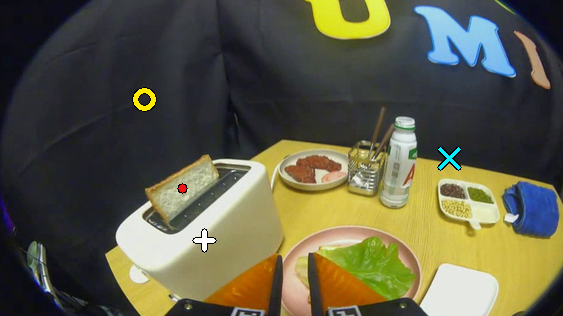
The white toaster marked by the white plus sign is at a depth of 16.9 centimeters.
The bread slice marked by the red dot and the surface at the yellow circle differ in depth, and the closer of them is the bread slice marked by the red dot.
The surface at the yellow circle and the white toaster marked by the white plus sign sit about 76.6 centimeters from each other.
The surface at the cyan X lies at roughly 55.4 centimeters from the camera.
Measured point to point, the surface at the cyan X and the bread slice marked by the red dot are 80.0 centimeters apart.
